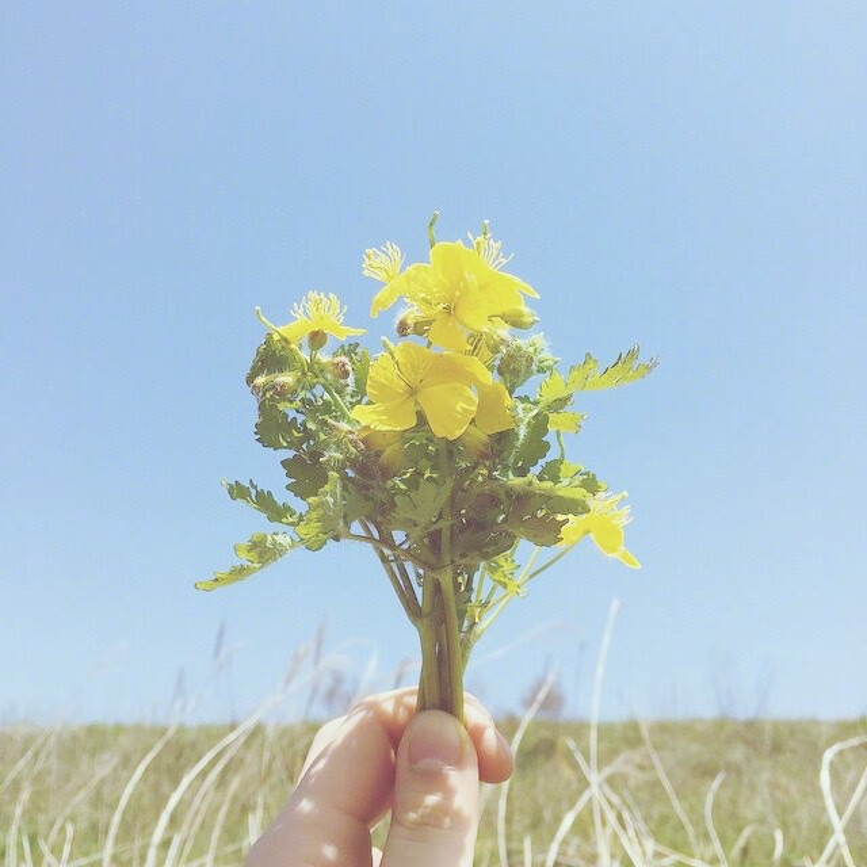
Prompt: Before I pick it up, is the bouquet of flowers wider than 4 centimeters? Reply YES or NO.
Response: YES

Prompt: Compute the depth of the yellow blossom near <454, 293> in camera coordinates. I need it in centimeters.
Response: about 30.5 centimeters

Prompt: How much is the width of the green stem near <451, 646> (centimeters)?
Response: about 0.4 centimeters

